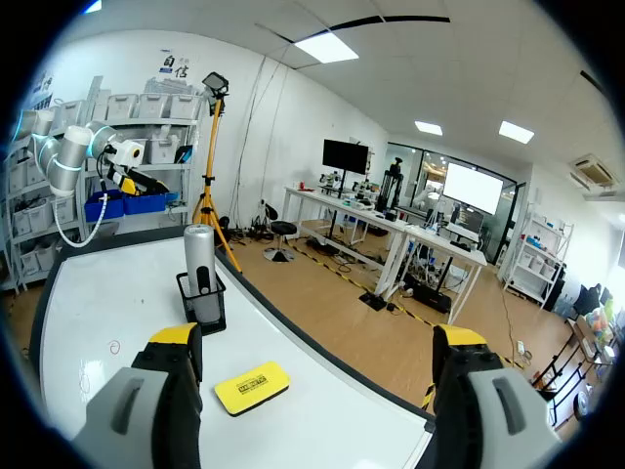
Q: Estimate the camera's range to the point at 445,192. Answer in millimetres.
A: 1732 mm
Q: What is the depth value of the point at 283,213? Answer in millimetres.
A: 2698 mm
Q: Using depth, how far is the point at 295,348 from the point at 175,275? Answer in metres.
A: 0.366 m
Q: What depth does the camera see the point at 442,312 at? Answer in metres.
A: 1.794 m
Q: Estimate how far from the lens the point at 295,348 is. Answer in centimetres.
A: 34.0 cm
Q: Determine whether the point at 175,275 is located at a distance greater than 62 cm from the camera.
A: no
